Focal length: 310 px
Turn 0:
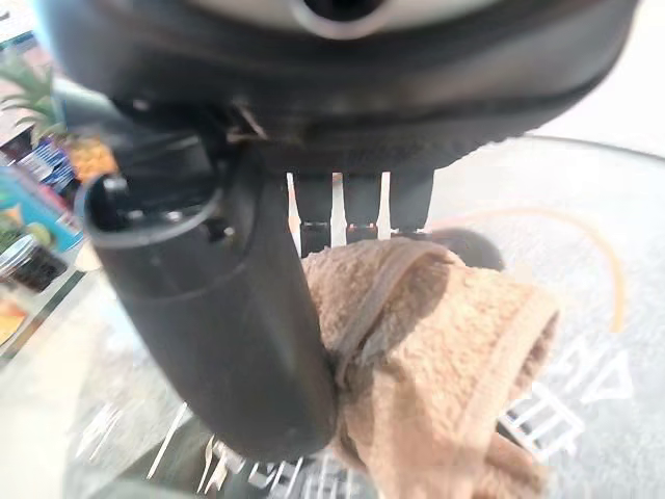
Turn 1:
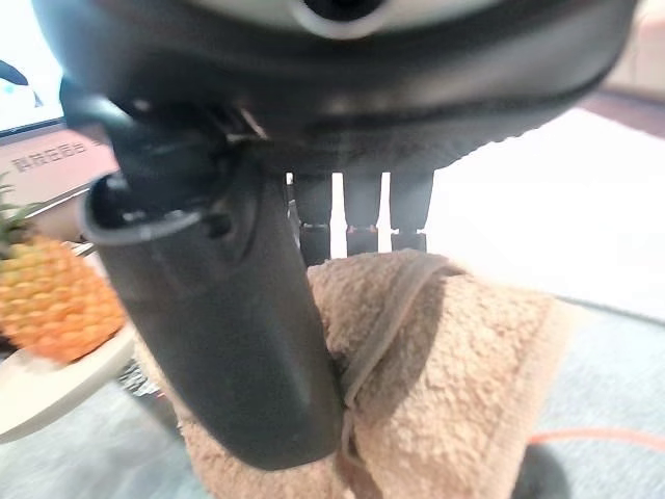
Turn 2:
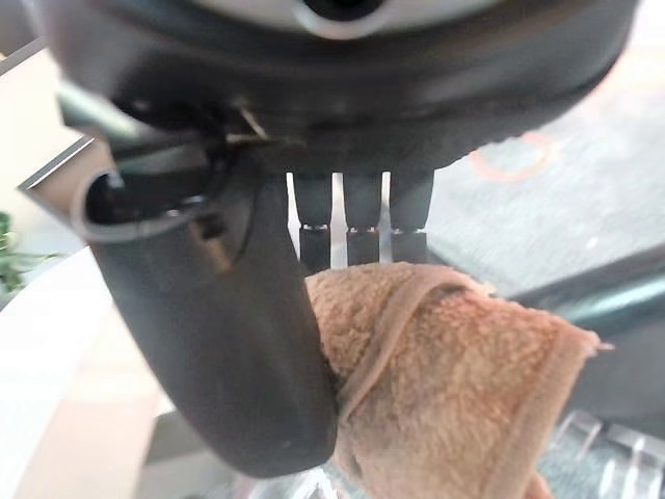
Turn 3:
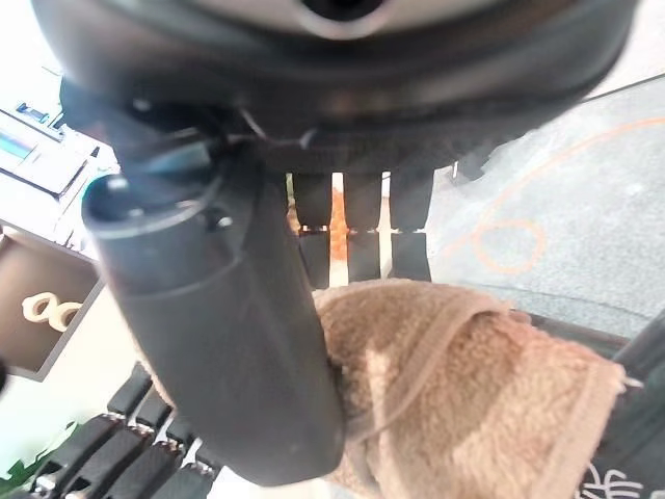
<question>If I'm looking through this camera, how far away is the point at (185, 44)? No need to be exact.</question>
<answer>0.04 m</answer>
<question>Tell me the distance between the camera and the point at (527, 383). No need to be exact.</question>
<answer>0.06 m</answer>
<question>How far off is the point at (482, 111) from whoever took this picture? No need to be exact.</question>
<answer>0.05 m</answer>
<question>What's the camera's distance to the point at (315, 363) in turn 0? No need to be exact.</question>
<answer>0.07 m</answer>
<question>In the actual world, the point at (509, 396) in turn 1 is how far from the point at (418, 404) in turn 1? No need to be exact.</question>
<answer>0.02 m</answer>
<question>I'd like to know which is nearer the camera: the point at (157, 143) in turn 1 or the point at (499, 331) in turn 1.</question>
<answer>the point at (157, 143) in turn 1</answer>
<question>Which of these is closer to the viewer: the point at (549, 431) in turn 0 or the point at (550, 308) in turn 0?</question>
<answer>the point at (550, 308) in turn 0</answer>
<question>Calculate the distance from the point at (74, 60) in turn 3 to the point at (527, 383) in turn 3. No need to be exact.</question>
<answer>0.08 m</answer>
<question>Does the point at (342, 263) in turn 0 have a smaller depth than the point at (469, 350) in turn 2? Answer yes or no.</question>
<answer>no</answer>
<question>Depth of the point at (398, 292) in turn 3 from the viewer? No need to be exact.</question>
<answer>0.07 m</answer>
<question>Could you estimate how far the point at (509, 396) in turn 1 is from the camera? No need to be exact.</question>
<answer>0.06 m</answer>
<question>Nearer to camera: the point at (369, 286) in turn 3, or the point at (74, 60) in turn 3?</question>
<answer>the point at (74, 60) in turn 3</answer>
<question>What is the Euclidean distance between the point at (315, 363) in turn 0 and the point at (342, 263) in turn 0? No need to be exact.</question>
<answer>0.03 m</answer>
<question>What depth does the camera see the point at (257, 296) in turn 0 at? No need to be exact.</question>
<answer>0.05 m</answer>
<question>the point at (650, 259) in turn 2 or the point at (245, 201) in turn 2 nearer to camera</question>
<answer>the point at (245, 201) in turn 2</answer>
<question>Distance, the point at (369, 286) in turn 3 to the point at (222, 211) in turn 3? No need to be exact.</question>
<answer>0.04 m</answer>
